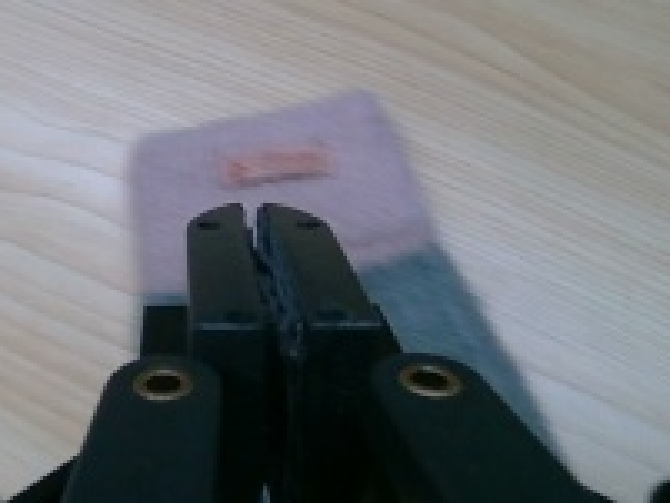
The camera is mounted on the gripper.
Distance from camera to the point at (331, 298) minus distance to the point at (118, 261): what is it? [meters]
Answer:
-0.127
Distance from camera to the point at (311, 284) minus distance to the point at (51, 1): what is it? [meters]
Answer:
-0.165
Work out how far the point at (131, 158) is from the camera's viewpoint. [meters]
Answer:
0.223
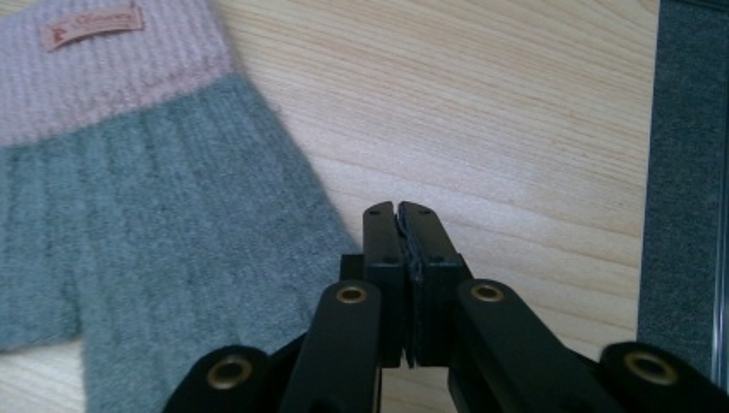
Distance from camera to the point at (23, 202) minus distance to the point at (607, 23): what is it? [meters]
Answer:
-0.027
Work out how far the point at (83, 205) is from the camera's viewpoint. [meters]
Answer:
0.127
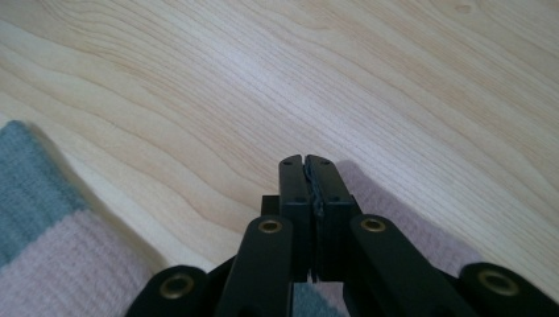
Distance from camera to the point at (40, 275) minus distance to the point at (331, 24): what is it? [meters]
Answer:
-0.053
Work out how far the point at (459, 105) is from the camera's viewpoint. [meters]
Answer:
0.158
